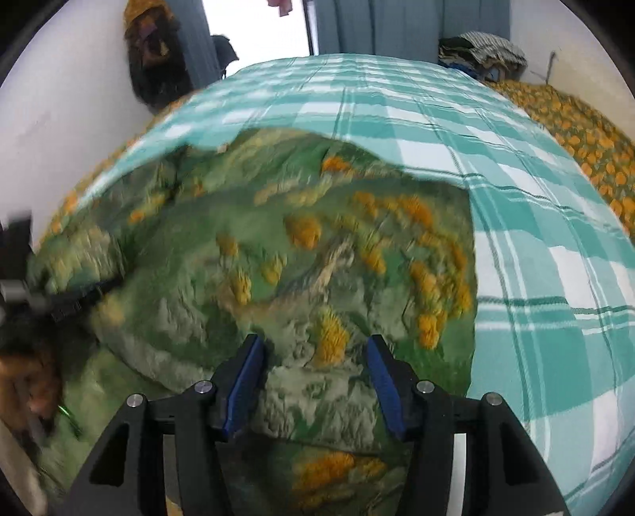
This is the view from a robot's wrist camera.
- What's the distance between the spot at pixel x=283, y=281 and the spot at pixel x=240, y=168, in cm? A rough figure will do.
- roughly 15 centimetres
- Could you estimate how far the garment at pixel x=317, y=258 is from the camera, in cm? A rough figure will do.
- Roughly 13 centimetres from the viewpoint.
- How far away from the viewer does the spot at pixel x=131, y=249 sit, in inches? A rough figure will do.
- 7 inches from the camera.
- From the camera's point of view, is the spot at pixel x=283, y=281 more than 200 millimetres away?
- No
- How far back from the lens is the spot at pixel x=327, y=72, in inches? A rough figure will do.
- About 25 inches.
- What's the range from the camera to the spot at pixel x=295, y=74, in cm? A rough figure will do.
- Around 67 centimetres.
